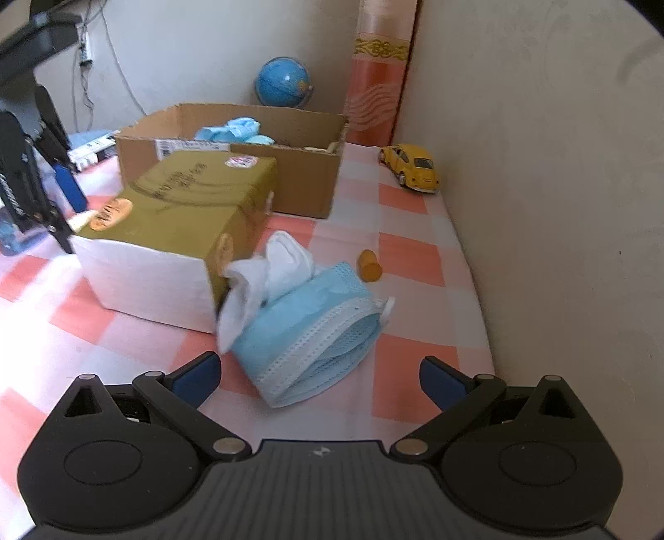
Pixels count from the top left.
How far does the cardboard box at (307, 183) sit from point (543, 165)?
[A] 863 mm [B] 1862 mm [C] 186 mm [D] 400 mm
C
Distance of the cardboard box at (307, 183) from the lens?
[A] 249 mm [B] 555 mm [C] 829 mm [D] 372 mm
A
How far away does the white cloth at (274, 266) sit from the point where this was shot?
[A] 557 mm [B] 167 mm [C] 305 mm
B
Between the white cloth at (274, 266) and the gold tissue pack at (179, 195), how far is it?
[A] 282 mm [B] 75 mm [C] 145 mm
B
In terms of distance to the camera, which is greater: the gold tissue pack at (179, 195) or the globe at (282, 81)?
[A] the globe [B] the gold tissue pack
A
